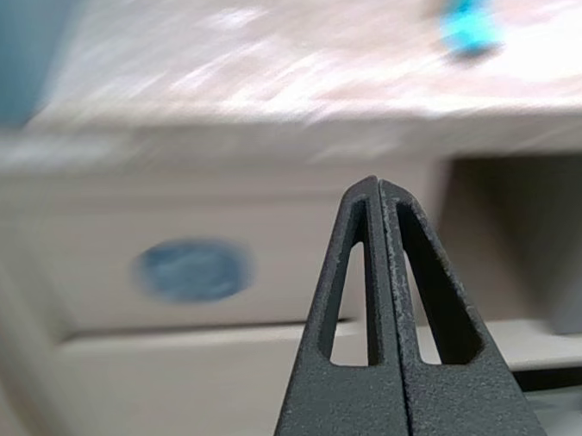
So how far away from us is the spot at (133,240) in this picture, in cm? It's about 48.0 cm away.
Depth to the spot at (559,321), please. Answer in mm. Depth: 693 mm.
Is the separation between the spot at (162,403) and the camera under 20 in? No
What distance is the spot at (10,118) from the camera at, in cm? 33.8 cm or so.
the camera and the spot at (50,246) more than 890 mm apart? No
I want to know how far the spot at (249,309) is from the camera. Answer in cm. Roughly 58.0 cm.
